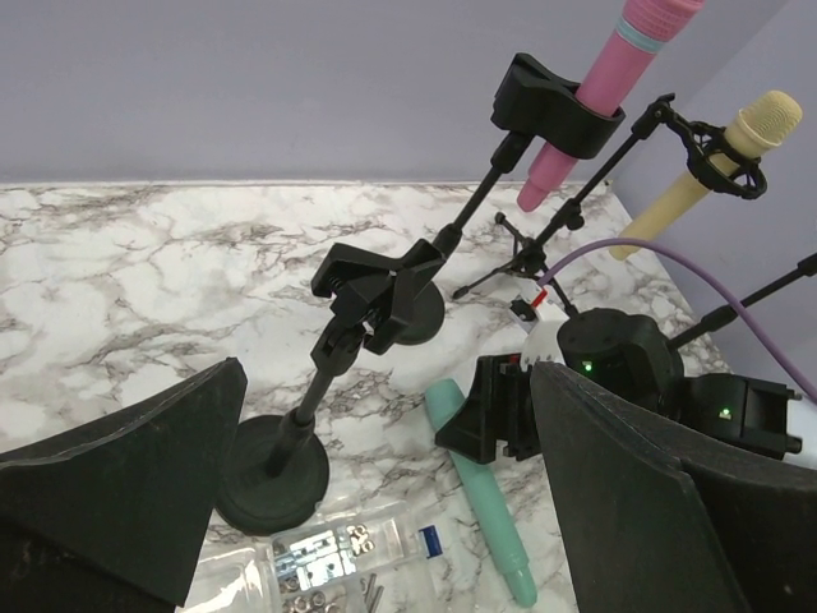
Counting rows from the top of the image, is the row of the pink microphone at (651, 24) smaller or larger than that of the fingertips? smaller
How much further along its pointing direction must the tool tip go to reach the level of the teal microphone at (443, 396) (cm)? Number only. 19.5
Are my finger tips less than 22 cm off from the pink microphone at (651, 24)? no
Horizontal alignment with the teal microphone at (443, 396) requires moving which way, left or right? right
